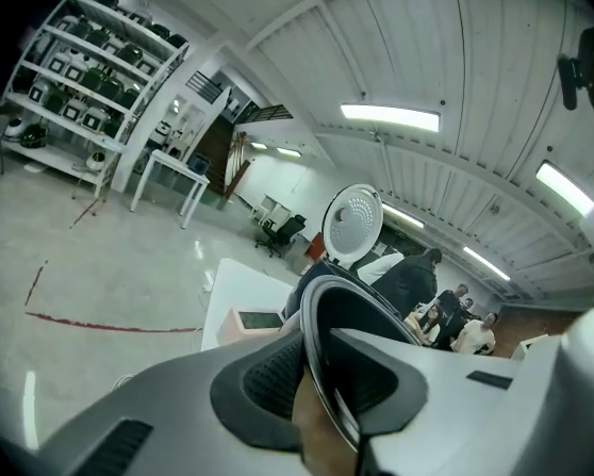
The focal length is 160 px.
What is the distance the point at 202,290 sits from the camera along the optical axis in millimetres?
1370

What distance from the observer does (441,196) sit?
2221mm

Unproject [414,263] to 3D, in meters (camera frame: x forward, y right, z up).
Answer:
(1.157, 1.010, -0.210)

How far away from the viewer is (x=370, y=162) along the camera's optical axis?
9.828 ft

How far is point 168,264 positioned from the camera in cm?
135.5

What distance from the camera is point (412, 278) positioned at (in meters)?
1.105

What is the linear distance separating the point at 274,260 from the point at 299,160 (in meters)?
3.197

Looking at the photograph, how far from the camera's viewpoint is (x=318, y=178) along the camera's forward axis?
4166 millimetres

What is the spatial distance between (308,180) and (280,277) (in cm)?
287.4

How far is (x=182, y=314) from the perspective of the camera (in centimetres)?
100.7

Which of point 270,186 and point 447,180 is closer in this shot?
point 447,180

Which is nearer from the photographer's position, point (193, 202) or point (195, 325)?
point (195, 325)

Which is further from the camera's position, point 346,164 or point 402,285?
point 346,164

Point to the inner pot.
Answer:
[319,321]

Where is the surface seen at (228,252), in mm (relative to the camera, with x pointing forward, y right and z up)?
(2356, -1040, -215)

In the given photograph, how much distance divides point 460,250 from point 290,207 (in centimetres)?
458.8

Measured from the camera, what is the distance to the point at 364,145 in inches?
104.17

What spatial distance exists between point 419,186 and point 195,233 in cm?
394.1
